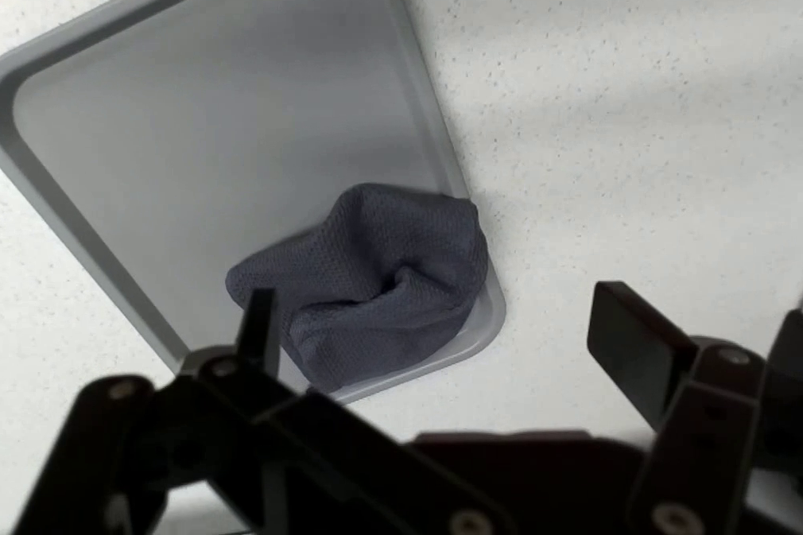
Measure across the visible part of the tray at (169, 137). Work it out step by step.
Real size ≈ 29.7 cm
Edges: (54, 229), (418, 46)
Apparent size = √((418 − 54)² + (229 − 46)²) = 407 px
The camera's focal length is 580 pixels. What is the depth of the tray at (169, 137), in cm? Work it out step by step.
Distance = focal length × real size ÷ apparent size = 580 × 29.7 ÷ 407 = 42.3 cm
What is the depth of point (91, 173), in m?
0.431
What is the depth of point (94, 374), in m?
0.543
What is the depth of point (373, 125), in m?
0.431
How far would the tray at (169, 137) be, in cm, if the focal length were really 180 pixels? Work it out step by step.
Distance = focal length × real size ÷ apparent size = 180 × 29.7 ÷ 407 = 13.1 cm
